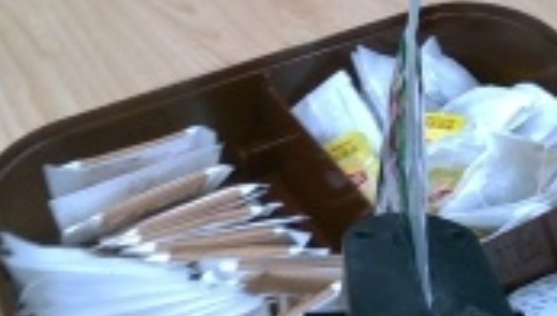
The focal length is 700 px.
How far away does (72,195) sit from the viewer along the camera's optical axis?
0.273 metres

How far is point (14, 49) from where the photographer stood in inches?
17.28

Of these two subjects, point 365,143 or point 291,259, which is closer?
point 291,259

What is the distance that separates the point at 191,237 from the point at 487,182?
0.380ft

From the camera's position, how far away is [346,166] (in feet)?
0.970

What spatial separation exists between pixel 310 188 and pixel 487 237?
8.2 cm

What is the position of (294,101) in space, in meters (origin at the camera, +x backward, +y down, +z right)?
(-0.322, -0.025, 0.008)

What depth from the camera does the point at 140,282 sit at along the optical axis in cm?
23.2

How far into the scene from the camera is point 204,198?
0.280 m

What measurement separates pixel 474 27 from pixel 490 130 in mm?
82

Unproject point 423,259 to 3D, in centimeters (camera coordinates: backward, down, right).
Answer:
(-9.2, 1.4, 2.0)

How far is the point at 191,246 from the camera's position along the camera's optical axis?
25.3 centimetres

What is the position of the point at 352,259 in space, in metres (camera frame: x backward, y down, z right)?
(-0.094, 0.014, 0.010)

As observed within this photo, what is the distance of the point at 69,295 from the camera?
231mm

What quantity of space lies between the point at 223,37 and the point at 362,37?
137 mm

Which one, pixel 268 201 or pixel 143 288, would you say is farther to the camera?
pixel 268 201

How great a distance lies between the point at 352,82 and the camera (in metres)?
0.321

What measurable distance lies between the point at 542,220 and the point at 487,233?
2.0cm

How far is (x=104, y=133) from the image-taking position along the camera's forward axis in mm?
288

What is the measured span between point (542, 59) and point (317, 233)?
0.133m
